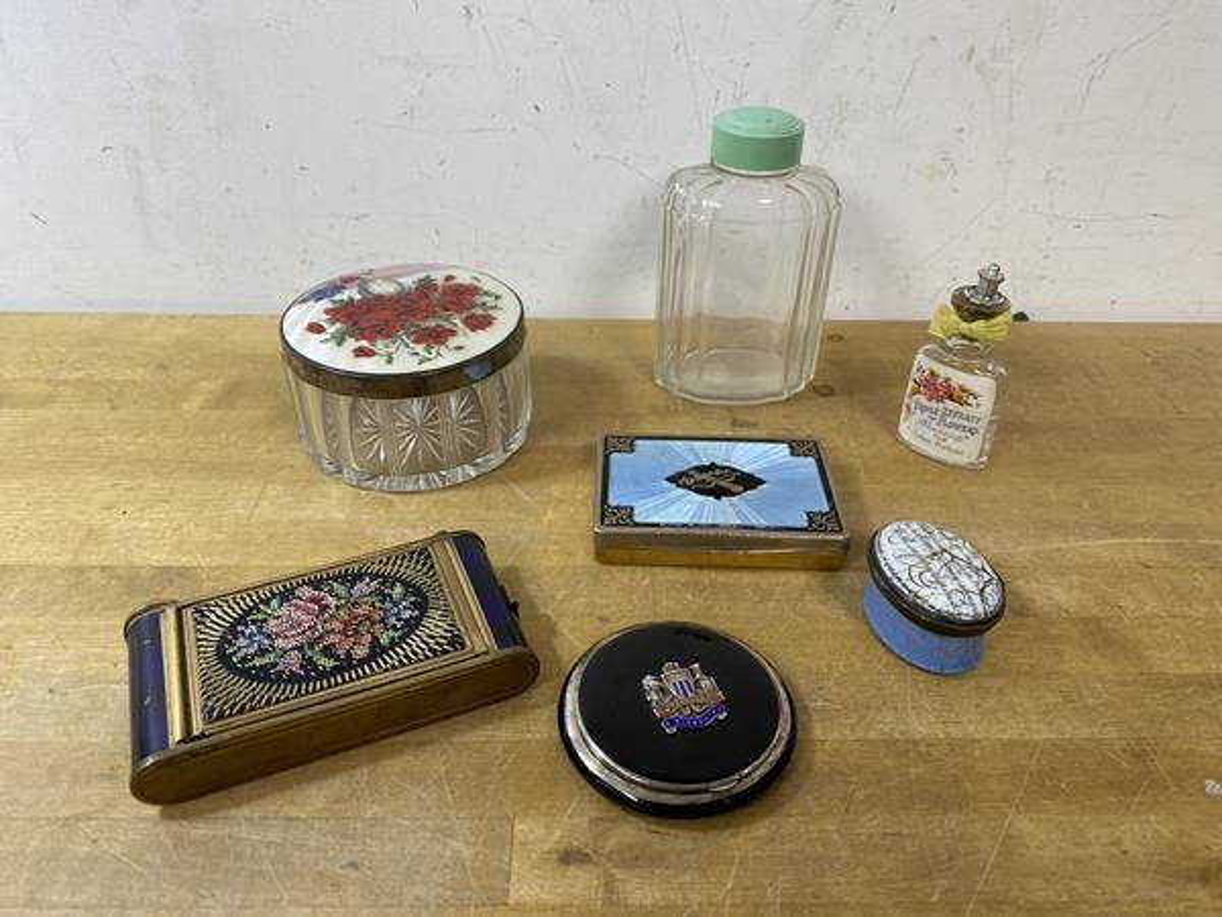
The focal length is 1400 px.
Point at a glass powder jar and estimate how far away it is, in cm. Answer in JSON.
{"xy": [744, 263], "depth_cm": 60.7}
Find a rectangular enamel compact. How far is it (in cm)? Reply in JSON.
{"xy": [316, 663], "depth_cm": 42.9}
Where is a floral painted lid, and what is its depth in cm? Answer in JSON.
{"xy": [404, 329], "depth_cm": 52.3}
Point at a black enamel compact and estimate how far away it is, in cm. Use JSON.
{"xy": [677, 720], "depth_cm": 42.5}
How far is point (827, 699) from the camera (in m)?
0.445
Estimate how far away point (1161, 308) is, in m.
0.658
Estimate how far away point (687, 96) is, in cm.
58.8
